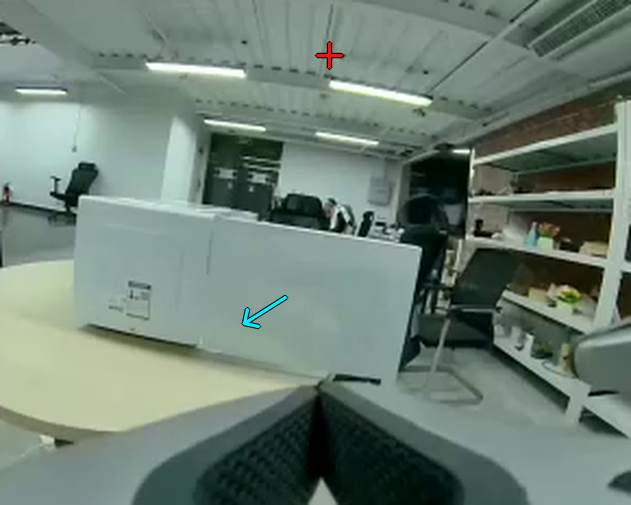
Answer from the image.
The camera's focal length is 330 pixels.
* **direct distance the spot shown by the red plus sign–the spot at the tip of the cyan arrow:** 362 cm
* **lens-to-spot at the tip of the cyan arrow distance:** 56 cm
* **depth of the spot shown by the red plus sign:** 331 cm
